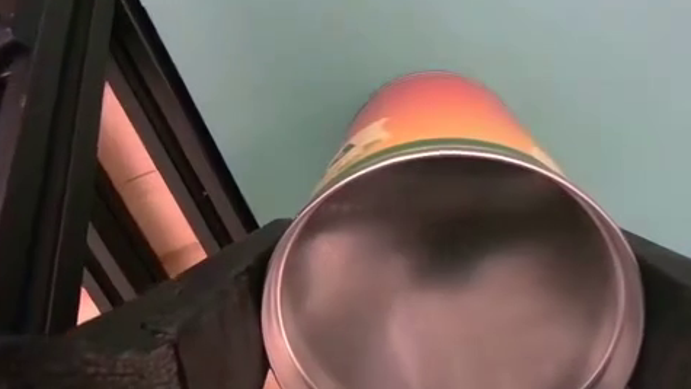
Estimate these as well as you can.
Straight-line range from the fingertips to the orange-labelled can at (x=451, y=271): 0.017m.
